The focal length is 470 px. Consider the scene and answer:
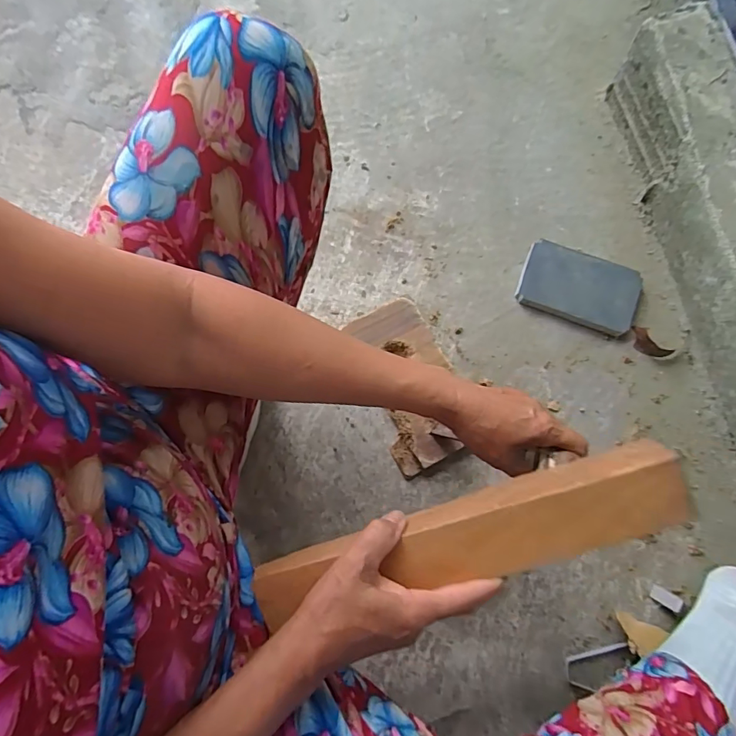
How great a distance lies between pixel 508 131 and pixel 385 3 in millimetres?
311

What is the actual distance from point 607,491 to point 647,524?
0.120 ft

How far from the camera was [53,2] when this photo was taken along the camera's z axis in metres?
0.776

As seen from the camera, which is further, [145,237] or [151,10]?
[151,10]

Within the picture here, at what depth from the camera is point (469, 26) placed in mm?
745

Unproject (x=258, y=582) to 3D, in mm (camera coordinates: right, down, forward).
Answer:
(-81, 159, 343)

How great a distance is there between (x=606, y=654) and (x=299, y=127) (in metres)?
0.632

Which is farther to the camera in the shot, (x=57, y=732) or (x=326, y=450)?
(x=326, y=450)

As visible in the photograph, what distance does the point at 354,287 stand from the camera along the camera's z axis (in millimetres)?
669

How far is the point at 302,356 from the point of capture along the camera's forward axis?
333mm

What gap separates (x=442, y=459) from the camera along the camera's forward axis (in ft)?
1.928

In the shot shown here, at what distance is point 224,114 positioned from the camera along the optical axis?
30.2 cm

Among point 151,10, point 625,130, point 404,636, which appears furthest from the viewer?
point 151,10

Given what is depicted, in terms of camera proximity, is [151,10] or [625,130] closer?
[625,130]

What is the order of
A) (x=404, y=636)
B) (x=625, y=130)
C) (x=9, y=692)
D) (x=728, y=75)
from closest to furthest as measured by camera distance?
(x=9, y=692), (x=404, y=636), (x=728, y=75), (x=625, y=130)

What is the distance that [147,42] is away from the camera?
2.500ft

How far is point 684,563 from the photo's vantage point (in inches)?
22.02

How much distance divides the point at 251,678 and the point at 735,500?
593 mm

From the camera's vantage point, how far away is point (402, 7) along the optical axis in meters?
0.769

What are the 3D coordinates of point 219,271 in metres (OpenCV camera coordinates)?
(-0.106, -0.069, 0.336)

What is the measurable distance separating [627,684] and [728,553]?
0.256m

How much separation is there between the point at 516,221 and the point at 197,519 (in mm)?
588

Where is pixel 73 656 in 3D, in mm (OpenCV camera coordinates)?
(-130, 127, 206)
